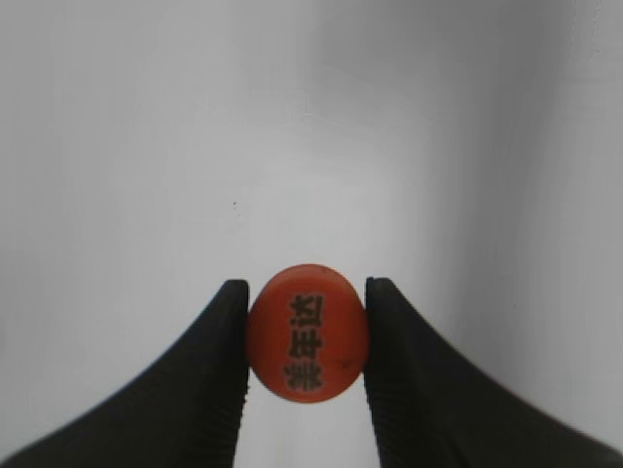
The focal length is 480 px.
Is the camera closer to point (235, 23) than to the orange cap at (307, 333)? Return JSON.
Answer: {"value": false}
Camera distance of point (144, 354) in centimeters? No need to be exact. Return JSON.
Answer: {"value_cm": 29}
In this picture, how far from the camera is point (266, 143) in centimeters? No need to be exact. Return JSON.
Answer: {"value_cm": 24}
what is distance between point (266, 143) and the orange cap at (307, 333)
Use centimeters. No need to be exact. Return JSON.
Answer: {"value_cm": 16}
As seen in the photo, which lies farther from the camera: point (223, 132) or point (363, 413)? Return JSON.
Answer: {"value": "point (363, 413)"}
